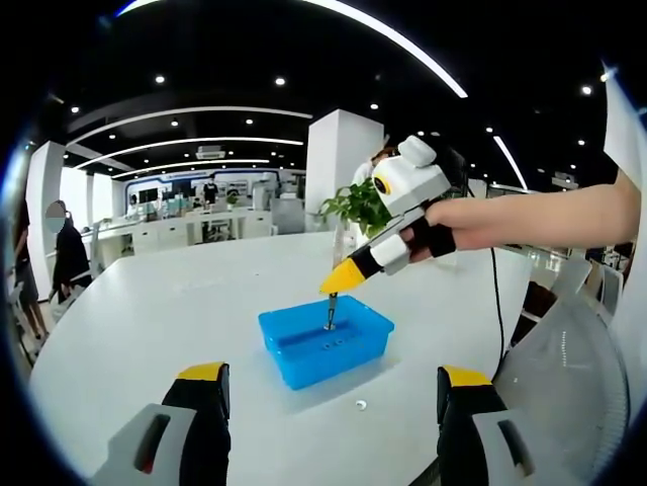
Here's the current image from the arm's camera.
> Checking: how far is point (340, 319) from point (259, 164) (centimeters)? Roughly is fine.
499 centimeters
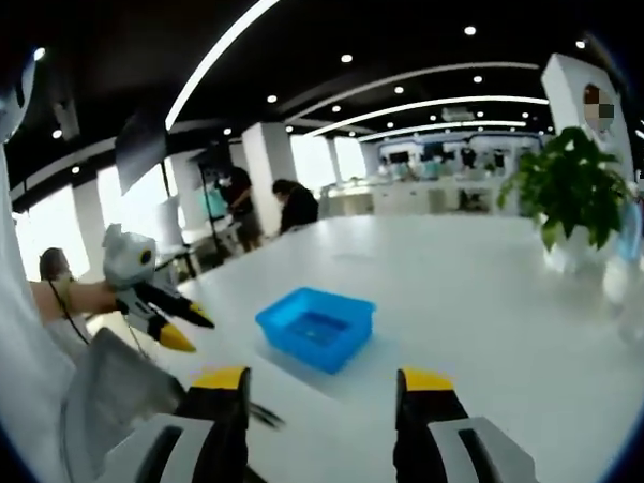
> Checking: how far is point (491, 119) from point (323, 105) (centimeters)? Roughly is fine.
367 centimeters
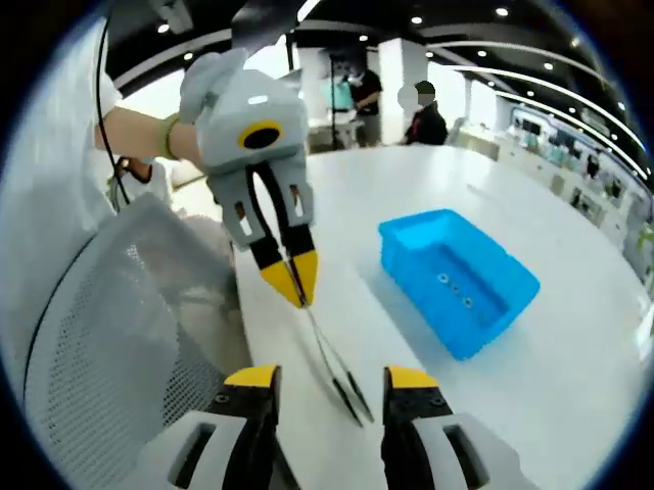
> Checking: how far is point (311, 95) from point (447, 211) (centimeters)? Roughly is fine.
405 centimeters
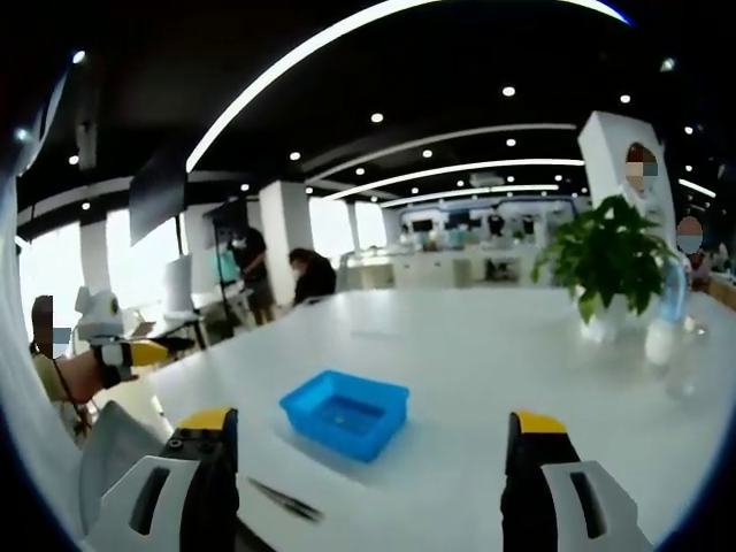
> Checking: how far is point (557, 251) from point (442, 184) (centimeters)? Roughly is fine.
496 centimeters
